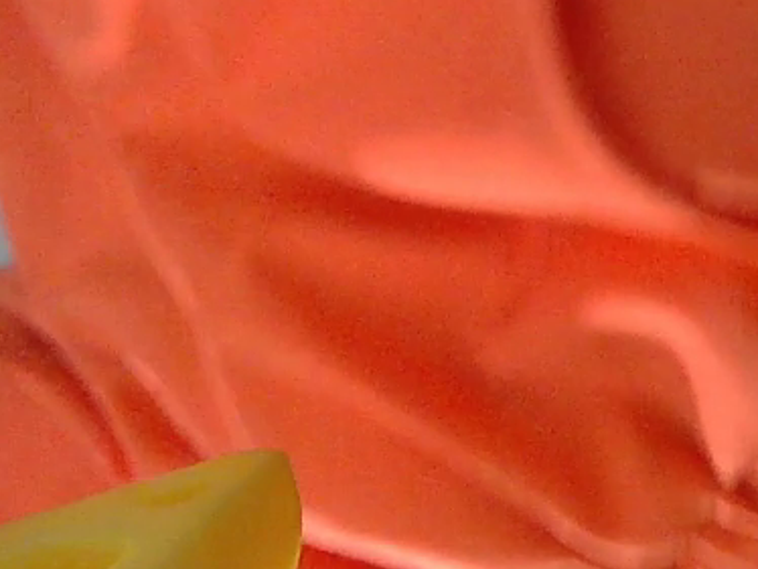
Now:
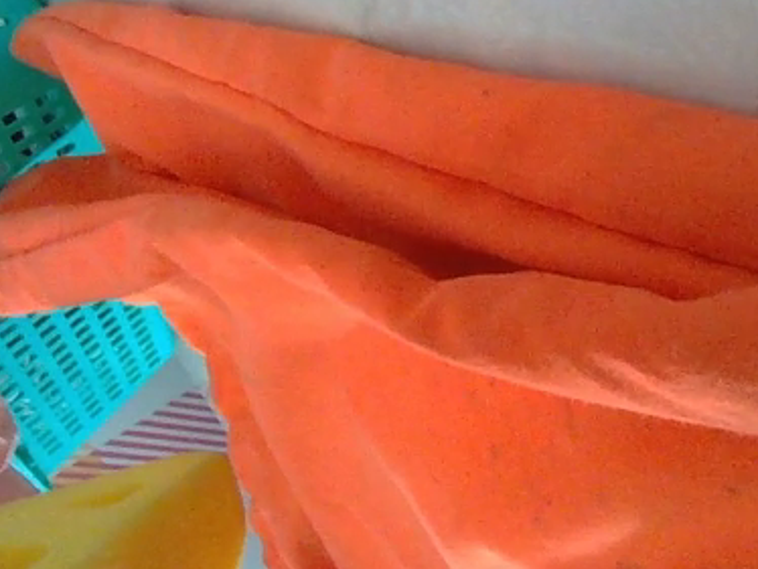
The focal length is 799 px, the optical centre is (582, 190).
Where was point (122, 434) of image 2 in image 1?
out of view
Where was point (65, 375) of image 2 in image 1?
out of view
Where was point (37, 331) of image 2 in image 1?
out of view
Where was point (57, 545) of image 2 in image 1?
on the gripper
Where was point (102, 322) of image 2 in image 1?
out of view
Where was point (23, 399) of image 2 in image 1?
out of view
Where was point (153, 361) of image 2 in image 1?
out of view
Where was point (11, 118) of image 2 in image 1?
out of view
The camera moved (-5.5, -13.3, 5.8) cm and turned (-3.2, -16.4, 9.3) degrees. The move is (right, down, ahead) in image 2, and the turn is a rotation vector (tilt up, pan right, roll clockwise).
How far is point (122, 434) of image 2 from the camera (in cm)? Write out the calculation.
In image 1: out of view, so can't triangulate
Depth by eye ~ 62.1 cm
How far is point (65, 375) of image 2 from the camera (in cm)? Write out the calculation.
In image 1: out of view, so can't triangulate
Depth by eye ~ 41.9 cm
